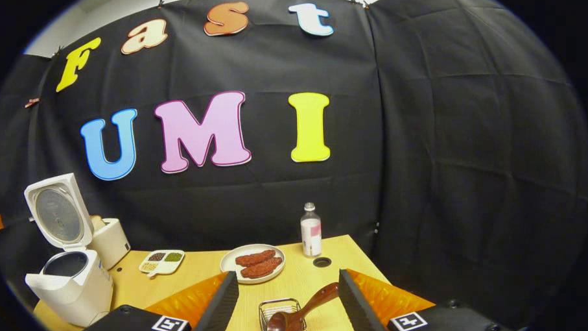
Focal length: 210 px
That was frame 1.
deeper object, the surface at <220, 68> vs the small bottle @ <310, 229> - the surface at <220, 68>
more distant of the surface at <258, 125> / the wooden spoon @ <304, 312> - the surface at <258, 125>
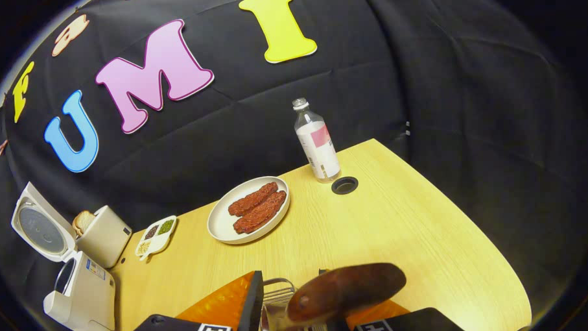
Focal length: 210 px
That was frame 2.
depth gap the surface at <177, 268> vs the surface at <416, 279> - 6.7 in
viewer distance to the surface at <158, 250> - 16.4 in
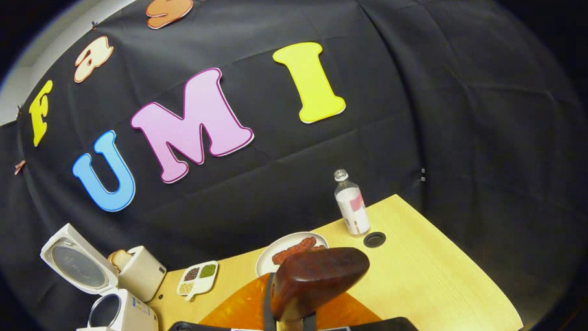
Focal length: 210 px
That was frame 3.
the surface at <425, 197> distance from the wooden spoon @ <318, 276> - 38.1 in
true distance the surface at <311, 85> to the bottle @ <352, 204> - 17.1 in
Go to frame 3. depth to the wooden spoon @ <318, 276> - 2.3 in
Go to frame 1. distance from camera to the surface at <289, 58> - 30.8 in
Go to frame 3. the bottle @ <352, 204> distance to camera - 18.0 in
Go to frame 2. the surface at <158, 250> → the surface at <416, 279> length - 22.1 in
